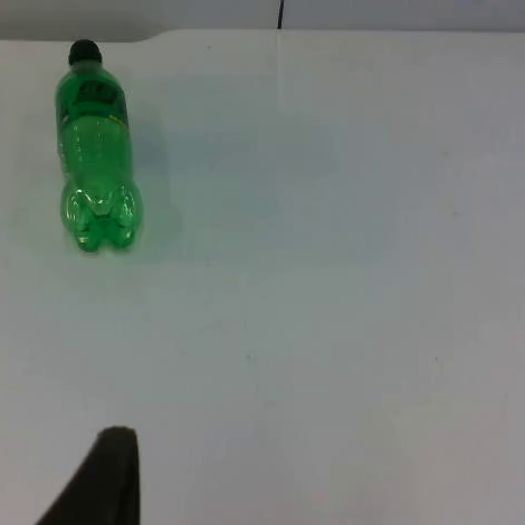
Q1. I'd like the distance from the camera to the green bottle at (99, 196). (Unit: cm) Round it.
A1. 50 centimeters

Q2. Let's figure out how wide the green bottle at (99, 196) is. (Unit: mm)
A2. 57 millimeters

